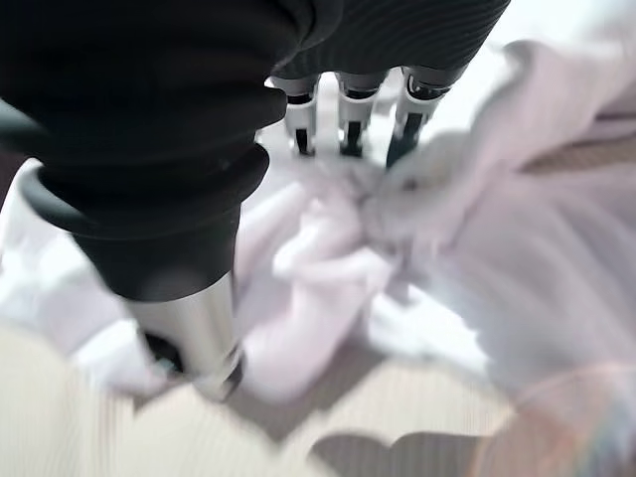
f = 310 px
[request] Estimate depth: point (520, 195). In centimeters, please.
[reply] 12 cm.
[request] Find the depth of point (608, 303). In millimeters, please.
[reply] 101 mm.
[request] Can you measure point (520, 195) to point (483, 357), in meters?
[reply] 0.07 m.
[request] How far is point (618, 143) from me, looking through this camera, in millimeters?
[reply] 124 mm.
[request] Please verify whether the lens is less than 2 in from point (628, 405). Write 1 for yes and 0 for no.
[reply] 0
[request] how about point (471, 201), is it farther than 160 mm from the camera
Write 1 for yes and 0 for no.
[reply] 0
